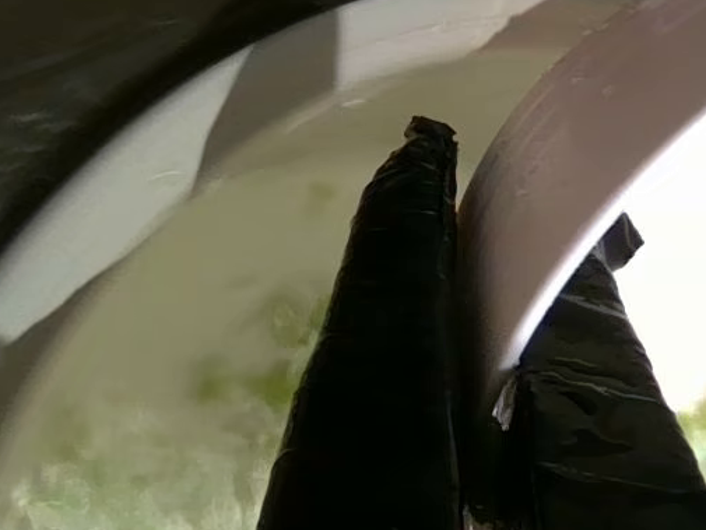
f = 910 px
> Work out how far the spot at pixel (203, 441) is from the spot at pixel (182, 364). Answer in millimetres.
22 millimetres
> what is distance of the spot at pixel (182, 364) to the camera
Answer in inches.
9.3 inches
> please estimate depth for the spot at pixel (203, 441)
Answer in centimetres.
24.1 centimetres
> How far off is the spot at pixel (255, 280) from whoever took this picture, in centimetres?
24.2 centimetres
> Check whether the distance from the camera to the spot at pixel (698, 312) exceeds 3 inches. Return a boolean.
true
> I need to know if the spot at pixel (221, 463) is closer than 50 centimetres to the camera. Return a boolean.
true
